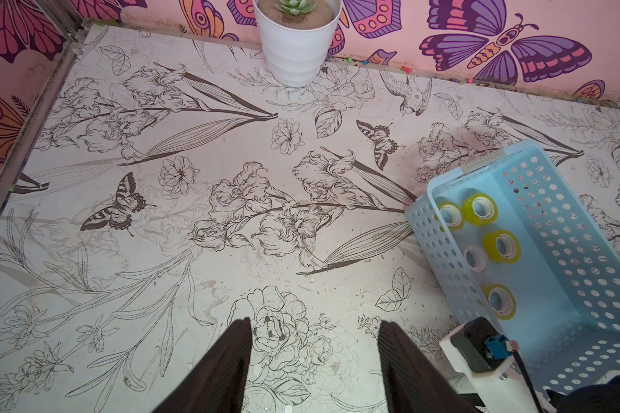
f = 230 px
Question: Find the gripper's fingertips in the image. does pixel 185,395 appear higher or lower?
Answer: Lower

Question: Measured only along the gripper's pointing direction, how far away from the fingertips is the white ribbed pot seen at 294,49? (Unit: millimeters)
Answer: 331

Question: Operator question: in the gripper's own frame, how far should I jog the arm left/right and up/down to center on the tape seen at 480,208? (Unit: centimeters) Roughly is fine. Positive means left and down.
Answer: [-28, 10]

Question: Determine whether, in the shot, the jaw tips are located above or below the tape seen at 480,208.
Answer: Below

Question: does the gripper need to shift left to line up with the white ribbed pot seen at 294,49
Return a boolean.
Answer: True

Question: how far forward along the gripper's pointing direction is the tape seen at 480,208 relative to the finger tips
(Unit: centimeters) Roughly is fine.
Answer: 28

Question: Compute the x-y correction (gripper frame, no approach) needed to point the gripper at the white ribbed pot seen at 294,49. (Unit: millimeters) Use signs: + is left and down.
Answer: [32, -121]

